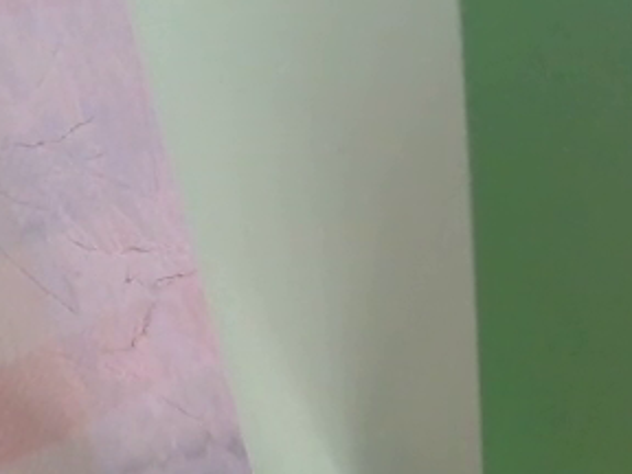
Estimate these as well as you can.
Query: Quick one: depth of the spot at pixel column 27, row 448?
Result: 29.8 centimeters
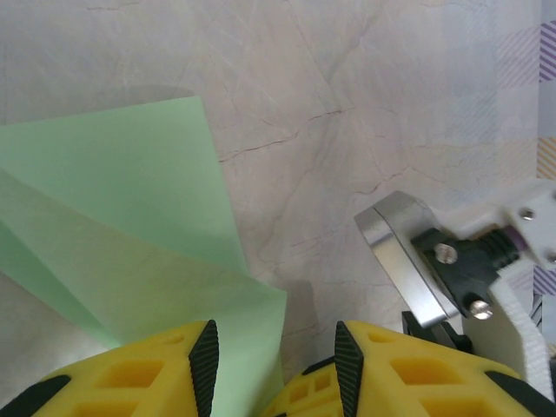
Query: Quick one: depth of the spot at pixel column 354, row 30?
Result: 18.4 centimeters
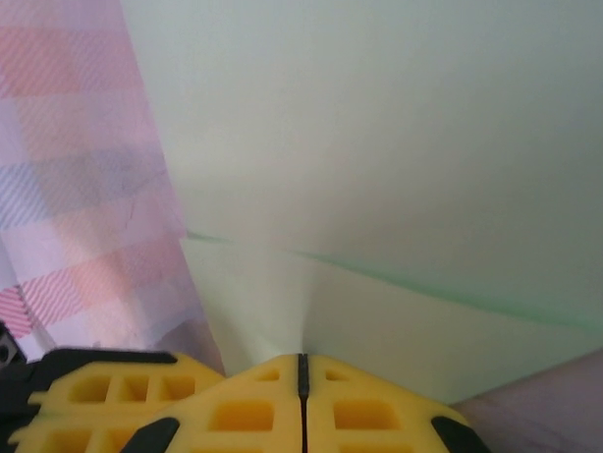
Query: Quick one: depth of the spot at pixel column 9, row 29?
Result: 18.2 centimeters
